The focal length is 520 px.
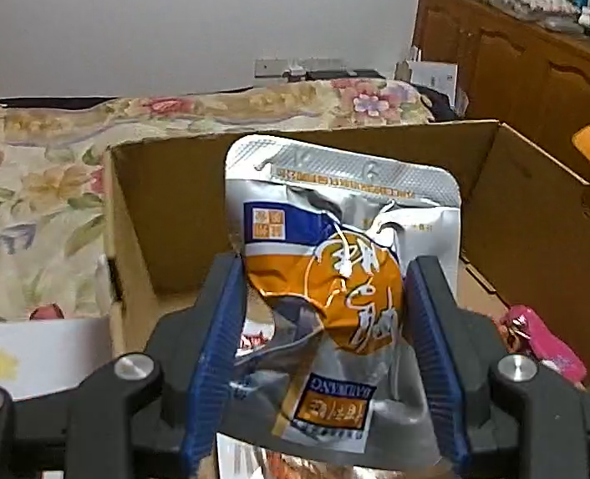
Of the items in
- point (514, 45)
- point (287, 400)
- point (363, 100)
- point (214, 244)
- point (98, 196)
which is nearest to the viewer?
point (287, 400)

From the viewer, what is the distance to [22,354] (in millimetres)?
307

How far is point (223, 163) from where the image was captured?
0.326 m

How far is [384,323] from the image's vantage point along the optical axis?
0.113 metres

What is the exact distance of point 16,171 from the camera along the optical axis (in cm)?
94.4

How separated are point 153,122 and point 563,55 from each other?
1.283 meters

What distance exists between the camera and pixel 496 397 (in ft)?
0.255

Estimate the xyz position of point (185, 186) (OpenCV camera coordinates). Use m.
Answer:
(-0.071, -0.033, 0.327)

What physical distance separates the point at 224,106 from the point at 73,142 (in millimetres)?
401

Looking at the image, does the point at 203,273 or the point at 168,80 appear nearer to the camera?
the point at 203,273

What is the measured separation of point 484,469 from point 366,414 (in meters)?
0.045

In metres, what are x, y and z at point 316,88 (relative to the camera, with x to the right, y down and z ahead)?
(0.057, -0.414, 1.365)

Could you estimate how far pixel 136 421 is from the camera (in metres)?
0.076

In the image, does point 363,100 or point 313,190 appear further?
point 363,100

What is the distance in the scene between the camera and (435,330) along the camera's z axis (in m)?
0.093

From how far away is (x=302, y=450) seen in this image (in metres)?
0.113

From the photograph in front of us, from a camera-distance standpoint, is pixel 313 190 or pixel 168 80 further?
pixel 168 80

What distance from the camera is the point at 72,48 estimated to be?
5.746ft

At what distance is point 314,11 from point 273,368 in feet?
6.983

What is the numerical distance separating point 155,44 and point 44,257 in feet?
4.438

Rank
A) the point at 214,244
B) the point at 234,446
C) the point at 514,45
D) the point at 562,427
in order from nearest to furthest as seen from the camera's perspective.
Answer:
the point at 562,427
the point at 234,446
the point at 214,244
the point at 514,45

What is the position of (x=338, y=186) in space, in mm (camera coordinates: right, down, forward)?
(11, -13, 130)

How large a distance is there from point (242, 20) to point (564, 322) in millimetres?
1890
